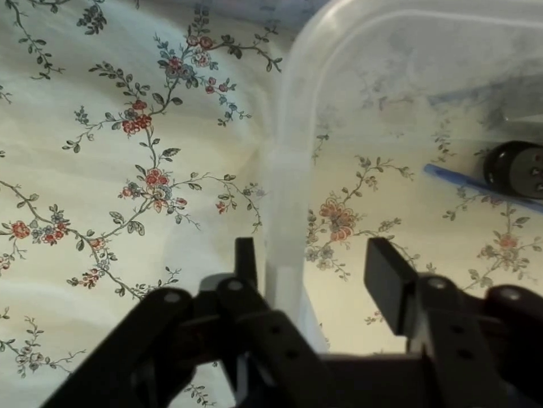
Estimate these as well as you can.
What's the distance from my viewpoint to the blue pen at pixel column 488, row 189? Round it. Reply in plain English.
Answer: The camera is separated from the blue pen at pixel column 488, row 189 by 41 cm.
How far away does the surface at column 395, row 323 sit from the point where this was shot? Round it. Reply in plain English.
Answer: From where the picture was taken, the surface at column 395, row 323 is about 14 cm away.
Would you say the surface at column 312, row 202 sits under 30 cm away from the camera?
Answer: no
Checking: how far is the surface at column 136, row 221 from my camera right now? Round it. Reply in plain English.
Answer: In this image, the depth of the surface at column 136, row 221 is roughly 36 cm.
